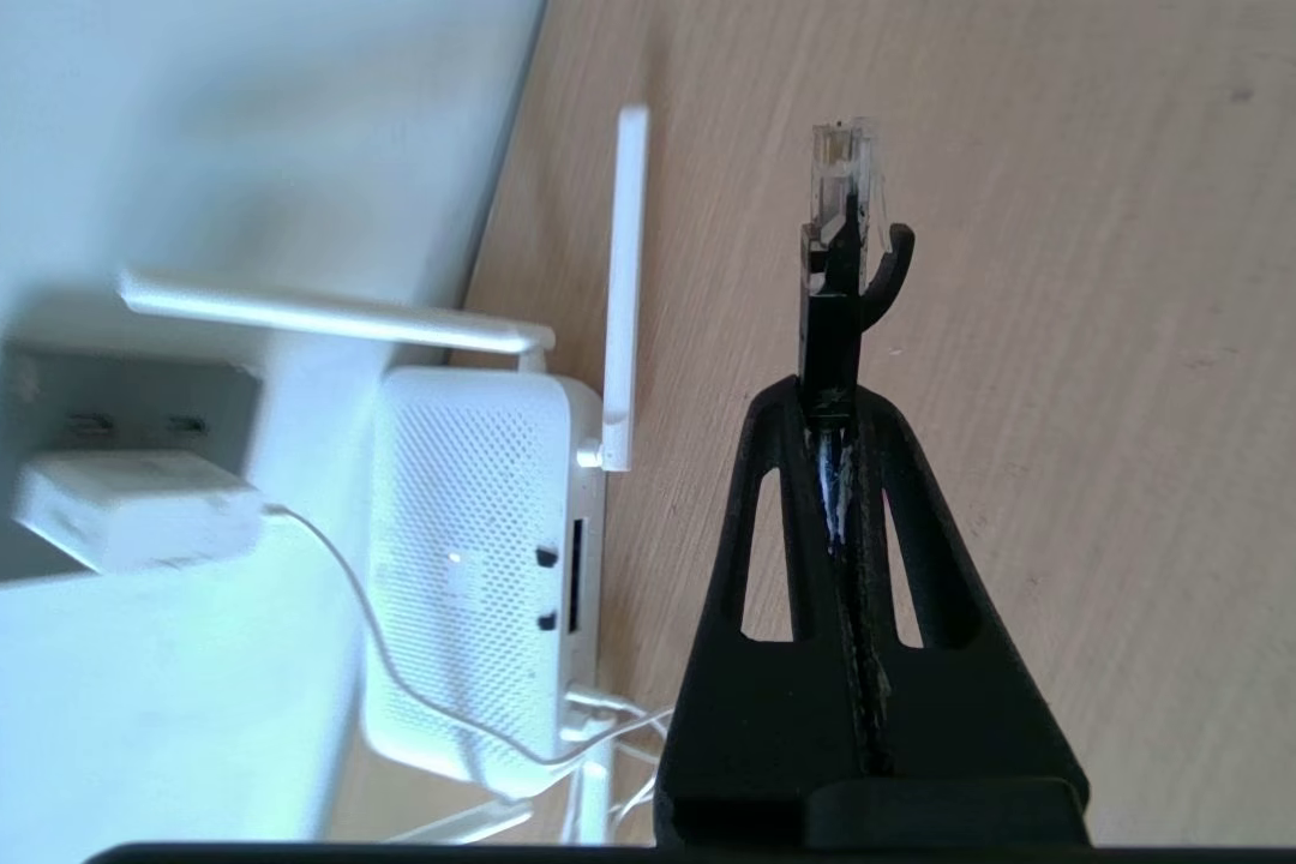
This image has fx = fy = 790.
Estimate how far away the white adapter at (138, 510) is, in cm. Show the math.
Real size ≈ 4.6 cm
Endpoints: (138, 450), (138, 570)
Size in the image = 570 − 450 = 120 px
Distance from the camera = focal length × real size / size in the image = 790 × 4.6 / 120 = 30.3 cm
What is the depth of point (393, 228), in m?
0.37
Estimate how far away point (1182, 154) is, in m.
0.29
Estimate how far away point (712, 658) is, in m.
0.08
